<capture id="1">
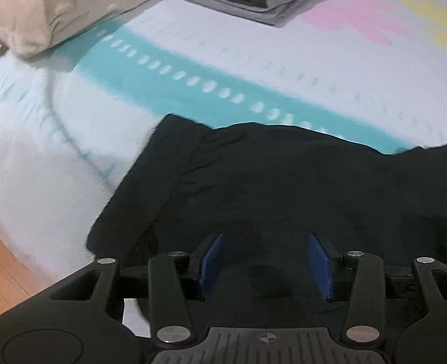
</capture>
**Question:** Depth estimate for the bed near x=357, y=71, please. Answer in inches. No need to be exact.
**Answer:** 14

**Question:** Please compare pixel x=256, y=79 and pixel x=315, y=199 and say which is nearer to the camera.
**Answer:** pixel x=315, y=199

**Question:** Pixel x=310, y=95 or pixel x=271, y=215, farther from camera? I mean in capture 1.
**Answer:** pixel x=310, y=95

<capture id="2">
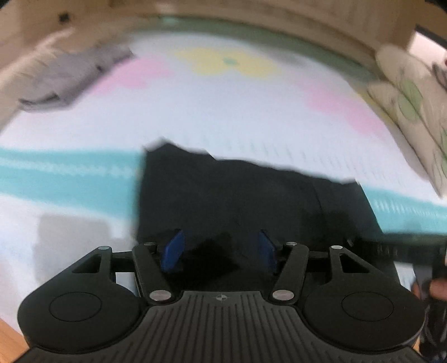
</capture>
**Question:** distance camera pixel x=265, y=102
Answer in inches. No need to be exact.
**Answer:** 16

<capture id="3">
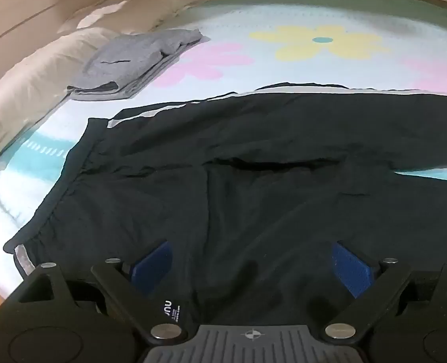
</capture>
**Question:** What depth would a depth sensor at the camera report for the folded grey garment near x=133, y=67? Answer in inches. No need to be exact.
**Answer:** 22

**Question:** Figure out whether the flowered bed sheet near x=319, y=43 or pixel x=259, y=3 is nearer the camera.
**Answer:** flowered bed sheet near x=319, y=43

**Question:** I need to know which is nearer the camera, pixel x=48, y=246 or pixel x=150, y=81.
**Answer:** pixel x=48, y=246

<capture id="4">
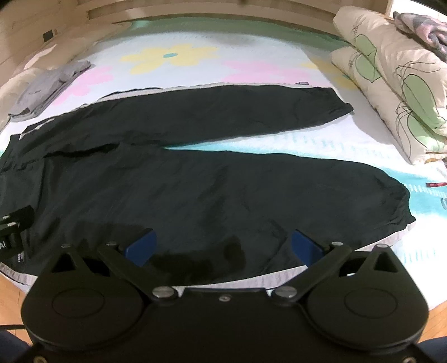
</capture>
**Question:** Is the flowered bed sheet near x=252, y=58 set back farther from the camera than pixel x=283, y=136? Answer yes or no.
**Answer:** yes

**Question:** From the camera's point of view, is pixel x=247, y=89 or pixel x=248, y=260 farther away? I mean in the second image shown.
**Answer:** pixel x=247, y=89

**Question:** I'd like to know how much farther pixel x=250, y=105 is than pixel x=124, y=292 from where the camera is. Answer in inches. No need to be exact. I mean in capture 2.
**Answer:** 13

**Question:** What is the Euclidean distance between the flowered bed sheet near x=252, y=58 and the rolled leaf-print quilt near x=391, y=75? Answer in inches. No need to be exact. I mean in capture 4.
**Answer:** 16

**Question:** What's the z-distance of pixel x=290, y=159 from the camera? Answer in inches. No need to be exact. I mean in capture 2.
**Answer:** 12

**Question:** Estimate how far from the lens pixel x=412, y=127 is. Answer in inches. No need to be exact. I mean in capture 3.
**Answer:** 13

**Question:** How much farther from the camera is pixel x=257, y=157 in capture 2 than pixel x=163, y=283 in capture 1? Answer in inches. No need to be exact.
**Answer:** 9

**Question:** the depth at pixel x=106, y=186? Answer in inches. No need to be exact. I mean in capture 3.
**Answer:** 13

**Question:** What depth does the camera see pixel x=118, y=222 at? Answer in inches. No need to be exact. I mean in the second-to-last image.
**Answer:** 12

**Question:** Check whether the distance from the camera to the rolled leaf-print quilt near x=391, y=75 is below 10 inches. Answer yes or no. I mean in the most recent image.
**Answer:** no

